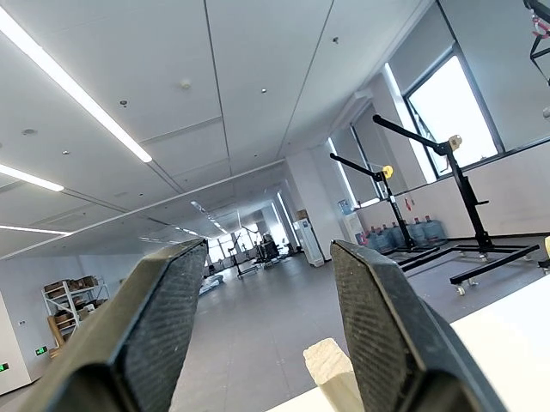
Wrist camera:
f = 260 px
distance from camera to the surface at [188, 245] (meters) = 0.08
depth of the surface at [504, 392] (meters) = 0.33
the surface at [148, 292] z distance from camera (meters) = 0.06
dist the surface at [191, 300] to the surface at [504, 392] (meters) = 0.46
